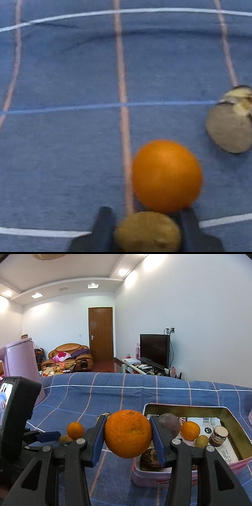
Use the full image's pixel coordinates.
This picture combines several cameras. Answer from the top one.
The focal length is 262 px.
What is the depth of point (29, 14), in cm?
19.5
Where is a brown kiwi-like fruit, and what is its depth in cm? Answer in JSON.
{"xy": [148, 240], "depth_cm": 10.0}
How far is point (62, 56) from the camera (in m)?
0.20
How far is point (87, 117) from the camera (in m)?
0.17
